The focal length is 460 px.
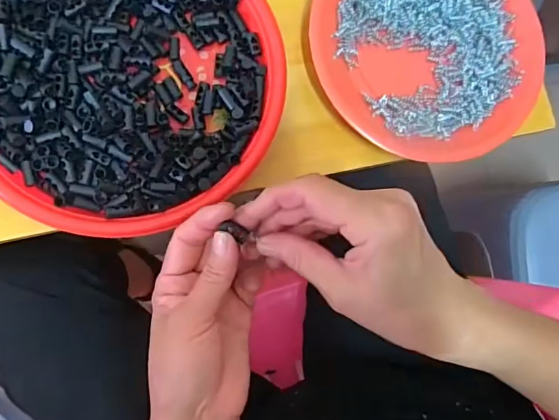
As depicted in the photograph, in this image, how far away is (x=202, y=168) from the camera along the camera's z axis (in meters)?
0.341

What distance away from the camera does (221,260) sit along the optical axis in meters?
0.278

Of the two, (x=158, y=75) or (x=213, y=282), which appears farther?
(x=158, y=75)

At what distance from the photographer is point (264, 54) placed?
359 mm

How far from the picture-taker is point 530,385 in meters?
0.293

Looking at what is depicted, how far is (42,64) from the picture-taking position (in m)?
0.326

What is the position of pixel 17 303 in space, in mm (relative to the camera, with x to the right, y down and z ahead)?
(-222, 78, 385)

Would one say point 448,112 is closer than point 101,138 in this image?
No

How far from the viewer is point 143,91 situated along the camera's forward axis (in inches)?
13.79

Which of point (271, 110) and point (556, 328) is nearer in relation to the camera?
point (556, 328)

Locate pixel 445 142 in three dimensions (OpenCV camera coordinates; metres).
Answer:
(0.132, -0.055, 0.377)

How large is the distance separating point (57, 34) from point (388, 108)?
0.264 m

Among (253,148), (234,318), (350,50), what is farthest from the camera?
(350,50)

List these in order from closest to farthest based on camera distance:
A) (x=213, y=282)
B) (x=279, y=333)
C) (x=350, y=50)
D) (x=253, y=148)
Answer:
1. (x=213, y=282)
2. (x=253, y=148)
3. (x=350, y=50)
4. (x=279, y=333)

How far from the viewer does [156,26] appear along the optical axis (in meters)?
0.353

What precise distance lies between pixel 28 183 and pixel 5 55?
0.094 meters

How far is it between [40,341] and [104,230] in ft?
0.471

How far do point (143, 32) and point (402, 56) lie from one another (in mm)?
216

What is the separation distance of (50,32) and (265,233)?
0.727 feet

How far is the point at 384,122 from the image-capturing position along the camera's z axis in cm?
37.9

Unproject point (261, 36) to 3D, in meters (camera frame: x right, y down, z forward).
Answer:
(-0.015, -0.137, 0.359)

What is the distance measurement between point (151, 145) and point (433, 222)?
0.902ft

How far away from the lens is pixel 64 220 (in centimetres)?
31.9
